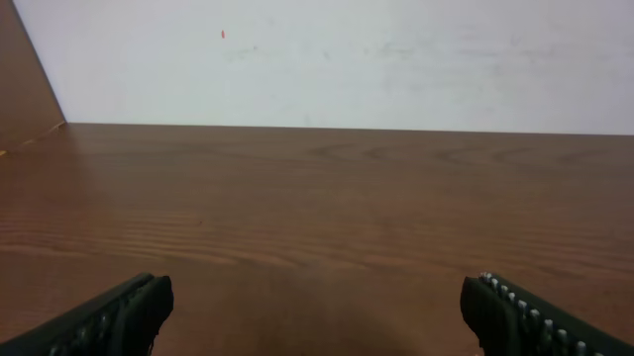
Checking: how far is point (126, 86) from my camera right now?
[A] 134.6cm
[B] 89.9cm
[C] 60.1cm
C

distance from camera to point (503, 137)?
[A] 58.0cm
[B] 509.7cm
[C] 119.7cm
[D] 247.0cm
A

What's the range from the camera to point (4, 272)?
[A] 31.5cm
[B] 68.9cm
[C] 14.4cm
A

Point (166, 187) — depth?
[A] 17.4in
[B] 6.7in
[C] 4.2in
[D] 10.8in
A

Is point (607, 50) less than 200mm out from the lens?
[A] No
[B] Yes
A

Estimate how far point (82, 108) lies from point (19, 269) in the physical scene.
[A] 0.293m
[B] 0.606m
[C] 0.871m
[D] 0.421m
D

